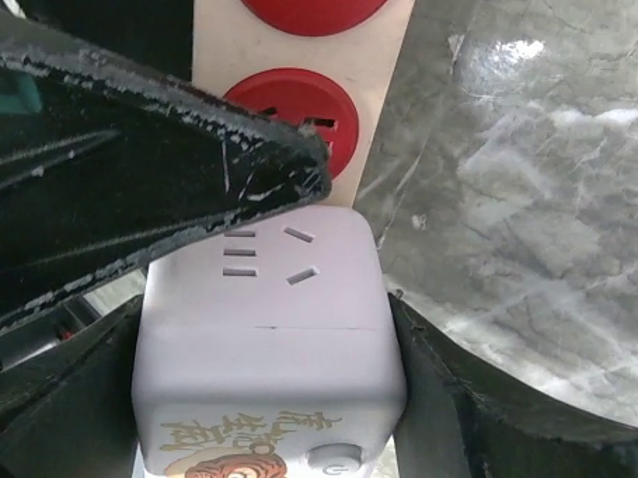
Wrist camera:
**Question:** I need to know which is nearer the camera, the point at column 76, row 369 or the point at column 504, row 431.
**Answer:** The point at column 504, row 431

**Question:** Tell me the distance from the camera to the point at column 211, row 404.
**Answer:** Approximately 0.108 m

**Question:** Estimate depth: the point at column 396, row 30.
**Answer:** Approximately 0.117 m

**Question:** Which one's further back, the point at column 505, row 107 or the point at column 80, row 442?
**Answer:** The point at column 505, row 107

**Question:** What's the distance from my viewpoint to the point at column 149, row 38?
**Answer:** Approximately 0.146 m

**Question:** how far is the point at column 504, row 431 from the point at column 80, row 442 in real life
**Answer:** Approximately 0.069 m

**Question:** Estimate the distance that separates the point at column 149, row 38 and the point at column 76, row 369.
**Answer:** Approximately 0.094 m

